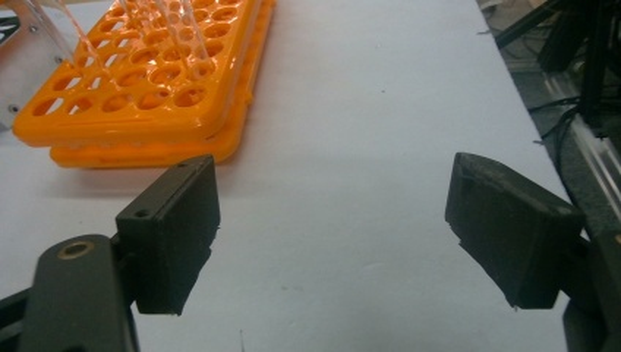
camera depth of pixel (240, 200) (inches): 7.5
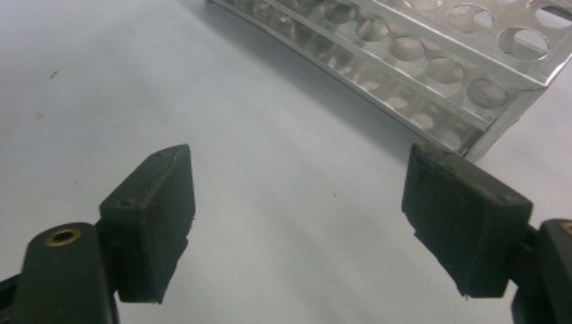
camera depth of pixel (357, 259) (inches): 6.6
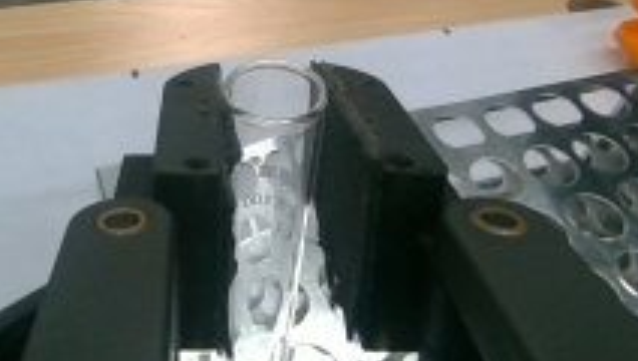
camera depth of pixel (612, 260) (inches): 9.1
